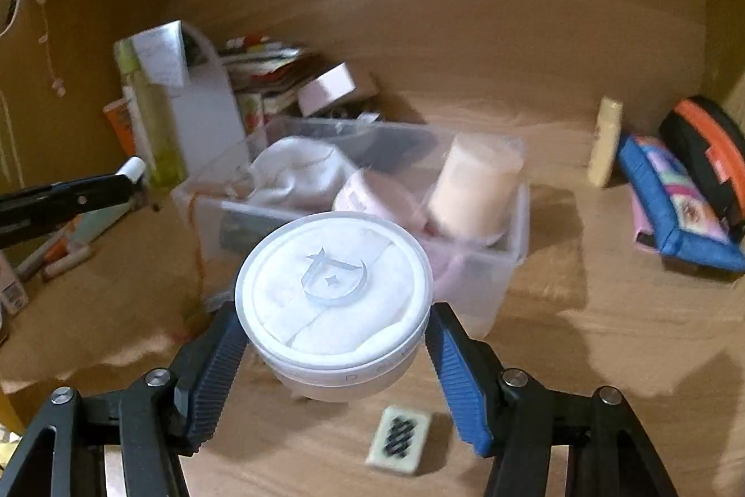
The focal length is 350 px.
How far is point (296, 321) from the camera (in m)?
0.100
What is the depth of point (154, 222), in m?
0.376
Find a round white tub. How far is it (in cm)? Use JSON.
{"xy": [334, 293], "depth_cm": 10.4}
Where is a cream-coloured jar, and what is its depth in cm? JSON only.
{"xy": [475, 191], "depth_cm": 21.5}
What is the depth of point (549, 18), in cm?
27.1
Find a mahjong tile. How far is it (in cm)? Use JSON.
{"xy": [398, 436], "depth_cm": 14.6}
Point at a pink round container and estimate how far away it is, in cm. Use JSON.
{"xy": [368, 198], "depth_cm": 21.6}
